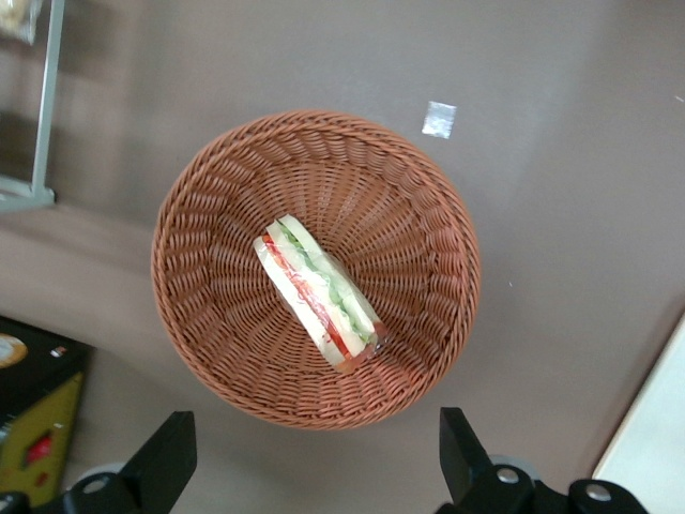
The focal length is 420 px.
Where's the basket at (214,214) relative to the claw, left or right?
left
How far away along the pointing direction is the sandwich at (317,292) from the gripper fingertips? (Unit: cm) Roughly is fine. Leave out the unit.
17
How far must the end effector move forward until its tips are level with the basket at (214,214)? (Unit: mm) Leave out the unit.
250
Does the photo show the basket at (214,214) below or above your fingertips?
above
